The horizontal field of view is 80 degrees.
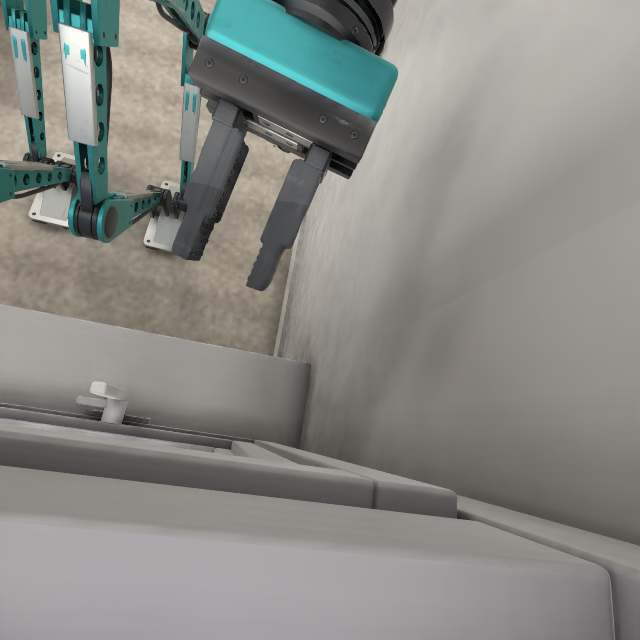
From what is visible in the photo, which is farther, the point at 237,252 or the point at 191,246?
the point at 237,252

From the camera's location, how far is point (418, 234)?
29.8 centimetres

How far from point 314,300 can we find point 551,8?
1.696ft

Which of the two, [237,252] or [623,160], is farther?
[237,252]

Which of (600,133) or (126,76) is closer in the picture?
(600,133)

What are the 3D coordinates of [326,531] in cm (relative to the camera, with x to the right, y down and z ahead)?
(0.1, 3.9, 7.0)

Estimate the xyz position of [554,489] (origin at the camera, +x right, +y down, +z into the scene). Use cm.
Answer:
(8.3, 6.0, 13.6)

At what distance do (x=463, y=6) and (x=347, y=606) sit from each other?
400mm

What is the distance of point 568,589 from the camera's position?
0.236 ft

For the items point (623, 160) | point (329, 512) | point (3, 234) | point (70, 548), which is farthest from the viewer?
point (3, 234)

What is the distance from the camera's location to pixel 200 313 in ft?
3.40

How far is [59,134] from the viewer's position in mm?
1067

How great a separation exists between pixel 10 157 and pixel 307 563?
1.34 metres

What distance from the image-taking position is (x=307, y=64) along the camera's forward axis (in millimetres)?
189

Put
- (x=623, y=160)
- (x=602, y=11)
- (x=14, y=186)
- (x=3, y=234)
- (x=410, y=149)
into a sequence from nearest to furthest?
(x=623, y=160), (x=602, y=11), (x=410, y=149), (x=14, y=186), (x=3, y=234)

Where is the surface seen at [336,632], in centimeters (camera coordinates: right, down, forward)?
(0.3, 4.9, 6.1)

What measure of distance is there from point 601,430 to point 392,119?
0.41 meters

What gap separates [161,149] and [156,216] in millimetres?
236

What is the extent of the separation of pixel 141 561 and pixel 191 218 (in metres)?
0.18

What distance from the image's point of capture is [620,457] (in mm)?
116

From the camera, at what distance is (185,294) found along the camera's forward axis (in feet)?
3.41

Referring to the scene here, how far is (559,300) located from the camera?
0.15 metres

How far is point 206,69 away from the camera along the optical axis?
18.8cm
